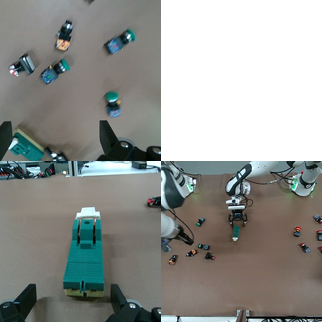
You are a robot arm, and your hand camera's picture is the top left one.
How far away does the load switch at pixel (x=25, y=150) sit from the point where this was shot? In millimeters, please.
451 millimetres.
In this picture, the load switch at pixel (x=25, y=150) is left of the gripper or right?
Left.
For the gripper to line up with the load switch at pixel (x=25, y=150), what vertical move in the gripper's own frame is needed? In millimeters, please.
Down by 220 millimetres.
